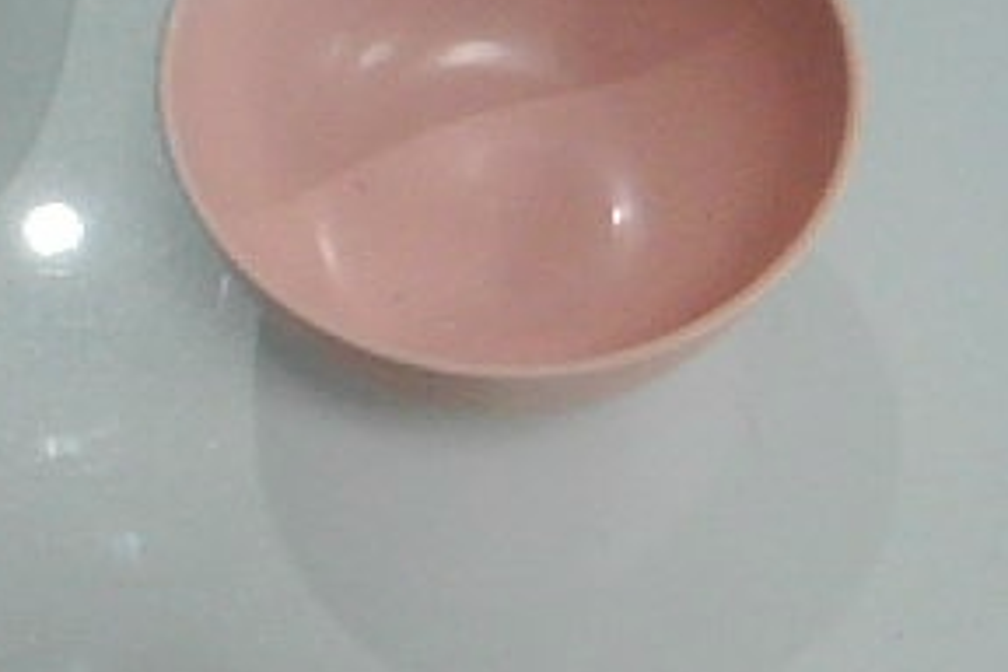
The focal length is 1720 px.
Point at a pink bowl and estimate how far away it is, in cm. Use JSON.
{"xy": [509, 71], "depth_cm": 39.0}
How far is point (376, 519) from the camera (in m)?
0.363
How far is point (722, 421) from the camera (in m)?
0.369
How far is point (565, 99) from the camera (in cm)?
38.4
